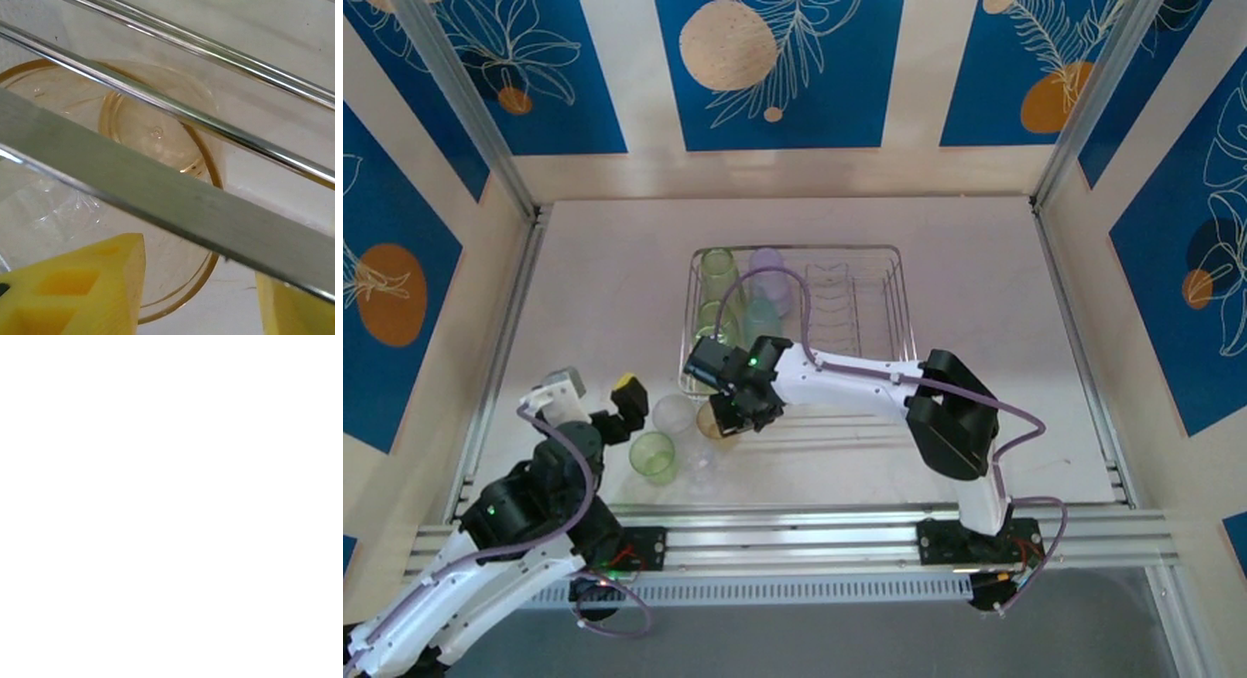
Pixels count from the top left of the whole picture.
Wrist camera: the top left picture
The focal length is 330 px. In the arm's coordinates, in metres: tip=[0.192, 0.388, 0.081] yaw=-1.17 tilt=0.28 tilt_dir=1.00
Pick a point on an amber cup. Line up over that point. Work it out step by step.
Amber cup: at (142, 141)
Spot straight below the gripper: (200, 250)
Offset right in the picture ≈ -0.038 m
Offset up in the picture ≈ 0.013 m
Picture right, in the arm's axes = (cos(yaw), sin(yaw)) = (cos(-1.17), sin(-1.17)) = (0.390, -0.921)
Picture up, in the arm's axes = (-sin(yaw), cos(yaw)) = (0.921, 0.390)
Move = offset right × picture right + offset up × picture up = -0.038 × (0.390, -0.921) + 0.013 × (0.921, 0.390) = (-0.003, 0.040) m
New position = tip + move = (0.192, 0.388) + (-0.003, 0.040) = (0.189, 0.428) m
Distance to move = √((-0.003)² + 0.040²) = 0.040 m
Lined up to begin with (within 0.02 m)? 0.040 ≥ 0.02, so no
